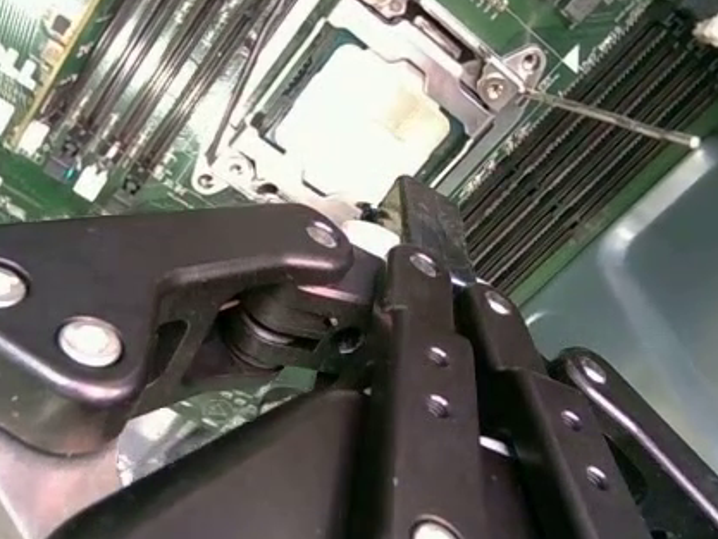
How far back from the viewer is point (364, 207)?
201 mm

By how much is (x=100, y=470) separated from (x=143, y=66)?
6.19 inches

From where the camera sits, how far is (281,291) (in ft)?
0.35

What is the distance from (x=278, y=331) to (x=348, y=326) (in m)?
0.01

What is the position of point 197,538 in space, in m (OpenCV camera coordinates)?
(-0.014, 0.024, 0.061)

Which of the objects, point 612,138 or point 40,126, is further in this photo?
point 612,138

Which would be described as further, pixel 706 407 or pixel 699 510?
pixel 706 407

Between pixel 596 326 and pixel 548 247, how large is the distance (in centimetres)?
3.5

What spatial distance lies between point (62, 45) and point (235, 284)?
0.14 m

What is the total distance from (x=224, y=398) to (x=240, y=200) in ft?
0.29

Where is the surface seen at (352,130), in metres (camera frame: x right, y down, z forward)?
(-0.002, -0.043, 0.209)

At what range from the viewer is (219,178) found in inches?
8.79

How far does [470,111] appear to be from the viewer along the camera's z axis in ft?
0.68

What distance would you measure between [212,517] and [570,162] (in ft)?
0.61

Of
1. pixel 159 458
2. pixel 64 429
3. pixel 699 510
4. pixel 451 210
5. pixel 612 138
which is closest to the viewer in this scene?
pixel 64 429

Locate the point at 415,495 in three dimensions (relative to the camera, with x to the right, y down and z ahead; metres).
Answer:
(0.006, 0.022, 0.067)

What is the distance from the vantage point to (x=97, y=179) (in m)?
0.21

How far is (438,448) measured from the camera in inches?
2.98

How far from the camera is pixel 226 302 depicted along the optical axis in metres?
0.10

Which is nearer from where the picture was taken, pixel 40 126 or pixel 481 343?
pixel 481 343

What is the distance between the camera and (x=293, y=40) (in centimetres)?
19.9

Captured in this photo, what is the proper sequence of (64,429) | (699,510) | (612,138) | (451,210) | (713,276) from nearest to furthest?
(64,429)
(699,510)
(451,210)
(713,276)
(612,138)

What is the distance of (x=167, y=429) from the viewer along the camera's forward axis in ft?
1.00
